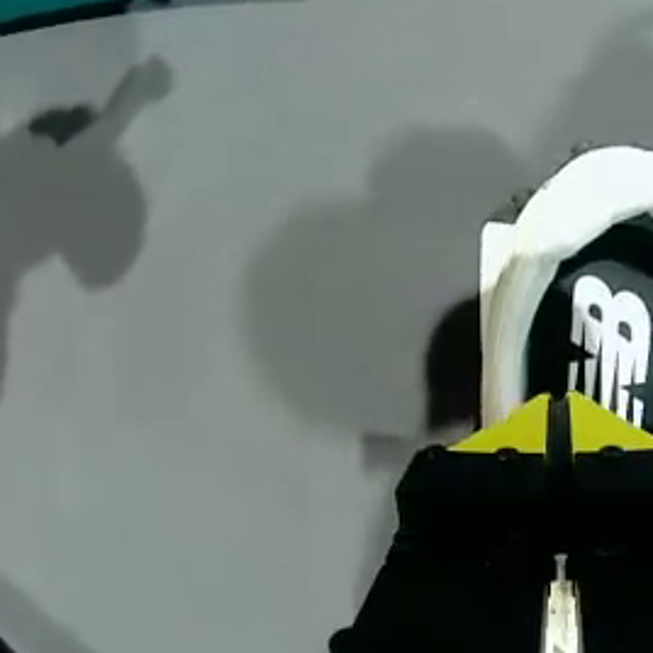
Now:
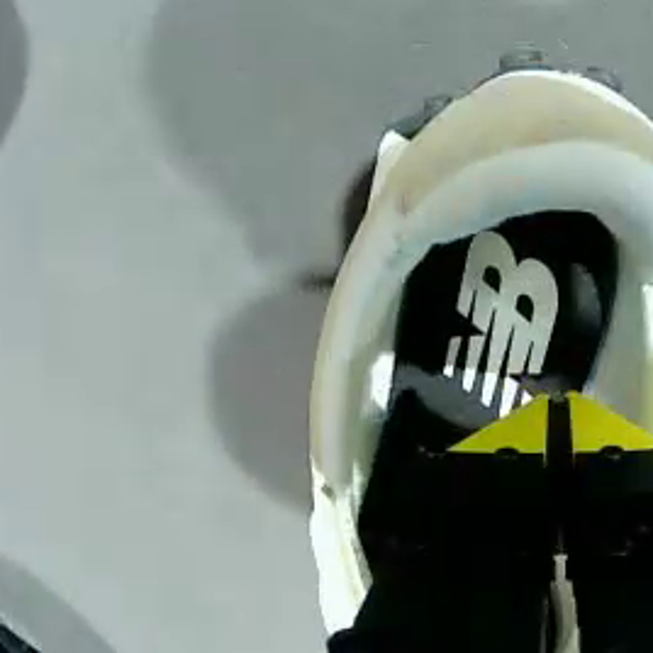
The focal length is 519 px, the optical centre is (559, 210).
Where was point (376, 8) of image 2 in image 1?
[456, 132]
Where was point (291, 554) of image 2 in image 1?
hidden
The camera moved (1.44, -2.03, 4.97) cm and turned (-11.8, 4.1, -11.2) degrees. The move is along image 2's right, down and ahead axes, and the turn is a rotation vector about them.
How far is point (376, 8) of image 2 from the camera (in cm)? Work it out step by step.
In image 1: (456, 132)
Lens distortion: too large to triangulate
Depth by eye ≈ 16.8 cm
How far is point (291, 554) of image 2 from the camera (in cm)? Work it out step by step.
In image 1: hidden, so can't triangulate
Depth by eye ≈ 16.9 cm
